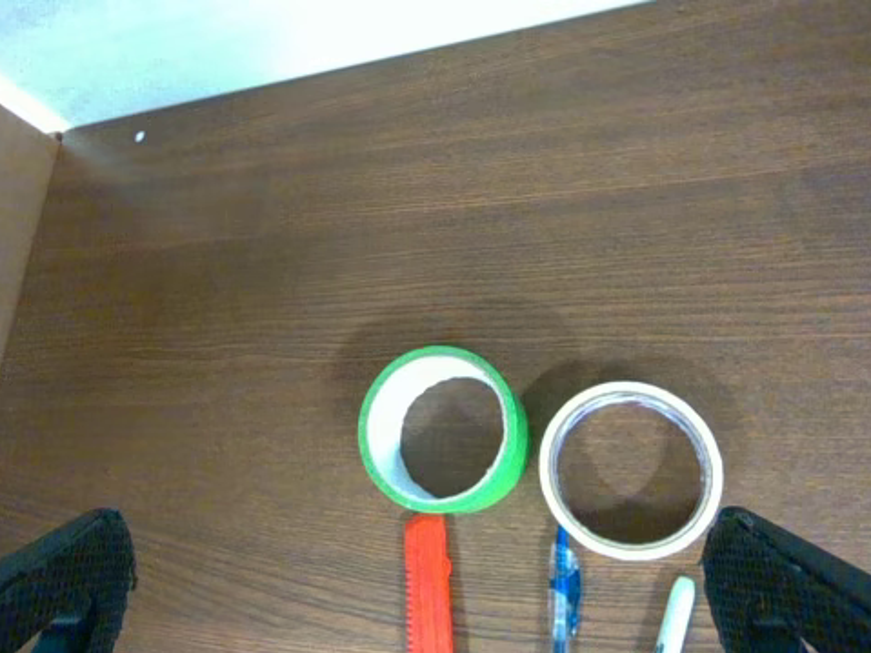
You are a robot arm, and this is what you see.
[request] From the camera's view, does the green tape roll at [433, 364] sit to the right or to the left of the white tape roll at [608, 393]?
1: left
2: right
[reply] 1
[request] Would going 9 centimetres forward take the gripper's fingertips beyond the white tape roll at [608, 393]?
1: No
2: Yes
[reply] 1
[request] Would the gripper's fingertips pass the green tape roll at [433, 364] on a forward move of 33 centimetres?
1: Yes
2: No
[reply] 1
